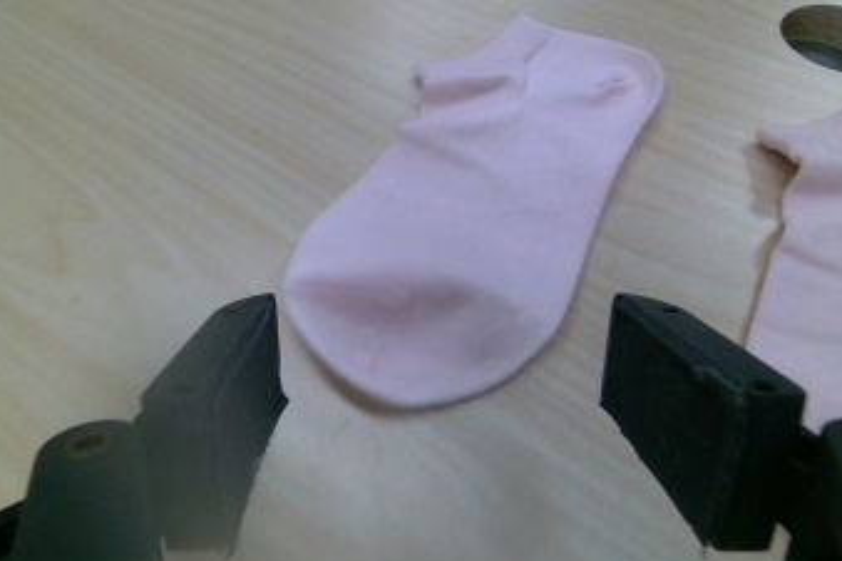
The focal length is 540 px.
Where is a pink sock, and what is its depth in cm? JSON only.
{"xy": [433, 274], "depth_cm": 17.7}
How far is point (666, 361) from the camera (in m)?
0.080
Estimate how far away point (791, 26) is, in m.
0.251
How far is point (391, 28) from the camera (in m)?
0.242
